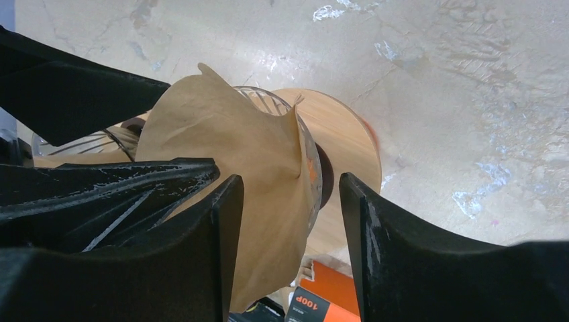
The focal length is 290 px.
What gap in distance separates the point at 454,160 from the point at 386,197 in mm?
78

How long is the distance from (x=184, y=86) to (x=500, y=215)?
308mm

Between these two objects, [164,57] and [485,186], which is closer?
[485,186]

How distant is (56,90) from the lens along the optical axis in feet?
0.477

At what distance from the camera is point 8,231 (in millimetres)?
100

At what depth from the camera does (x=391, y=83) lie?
29.8cm

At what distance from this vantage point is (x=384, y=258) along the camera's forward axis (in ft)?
0.250

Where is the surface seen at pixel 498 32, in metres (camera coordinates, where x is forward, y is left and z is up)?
(0.257, -0.186, 0.119)

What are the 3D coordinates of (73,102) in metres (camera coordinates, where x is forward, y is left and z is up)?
(0.155, 0.116, 0.034)

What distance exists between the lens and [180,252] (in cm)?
7.0

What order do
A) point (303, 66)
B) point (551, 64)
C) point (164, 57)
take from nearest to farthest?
point (551, 64), point (303, 66), point (164, 57)

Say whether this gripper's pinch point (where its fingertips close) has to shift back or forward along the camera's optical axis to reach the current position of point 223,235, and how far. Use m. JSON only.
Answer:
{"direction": "back", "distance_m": 0.042}

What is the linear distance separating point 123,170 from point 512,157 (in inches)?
12.48

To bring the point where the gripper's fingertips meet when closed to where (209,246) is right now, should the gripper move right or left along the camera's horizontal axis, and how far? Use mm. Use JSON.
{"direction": "left", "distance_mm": 23}

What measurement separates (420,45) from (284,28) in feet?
0.479

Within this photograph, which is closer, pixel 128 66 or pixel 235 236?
pixel 235 236

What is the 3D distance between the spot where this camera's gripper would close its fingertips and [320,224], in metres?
0.062

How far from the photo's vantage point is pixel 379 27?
0.957 feet

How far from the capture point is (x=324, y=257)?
1.200ft

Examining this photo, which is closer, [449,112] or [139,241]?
[139,241]

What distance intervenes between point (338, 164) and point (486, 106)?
180 millimetres

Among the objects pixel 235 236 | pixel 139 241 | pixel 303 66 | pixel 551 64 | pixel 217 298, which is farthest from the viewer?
pixel 303 66

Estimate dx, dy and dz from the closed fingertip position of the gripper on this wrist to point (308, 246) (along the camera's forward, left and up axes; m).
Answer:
(0.062, -0.015, -0.032)

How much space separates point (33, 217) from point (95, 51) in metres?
0.439

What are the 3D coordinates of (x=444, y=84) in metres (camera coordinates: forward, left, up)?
(0.280, -0.150, 0.078)

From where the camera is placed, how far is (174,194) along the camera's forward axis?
0.143 meters

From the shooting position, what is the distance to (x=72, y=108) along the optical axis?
0.512ft
